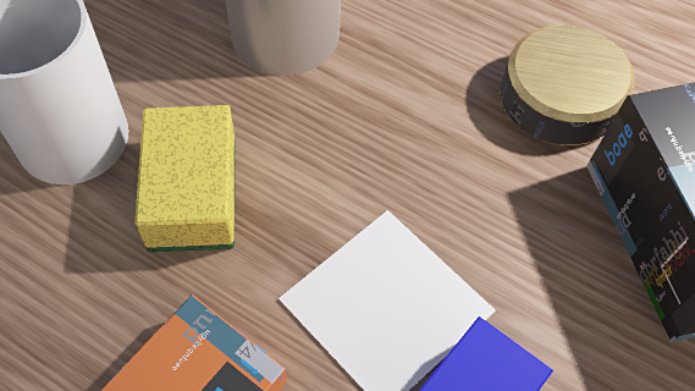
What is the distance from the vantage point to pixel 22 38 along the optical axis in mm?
488

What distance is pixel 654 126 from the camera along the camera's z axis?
45.4 centimetres

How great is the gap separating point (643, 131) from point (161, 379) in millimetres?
312

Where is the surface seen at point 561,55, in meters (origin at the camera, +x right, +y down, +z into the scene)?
(0.146, -0.096, 0.536)

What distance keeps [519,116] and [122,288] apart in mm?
291

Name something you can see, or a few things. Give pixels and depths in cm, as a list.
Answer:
- tile (385, 309): 47.1 cm

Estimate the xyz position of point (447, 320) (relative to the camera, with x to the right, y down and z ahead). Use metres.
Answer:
(0.061, 0.077, 0.469)

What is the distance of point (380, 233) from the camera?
0.50 metres

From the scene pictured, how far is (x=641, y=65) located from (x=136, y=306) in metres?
0.40

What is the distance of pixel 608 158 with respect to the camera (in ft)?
1.64

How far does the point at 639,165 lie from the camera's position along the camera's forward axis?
46.7 centimetres

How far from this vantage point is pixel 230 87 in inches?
21.95

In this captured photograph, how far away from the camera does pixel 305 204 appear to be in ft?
1.67

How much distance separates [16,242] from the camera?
1.596 ft

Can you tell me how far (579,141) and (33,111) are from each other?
35.6 cm
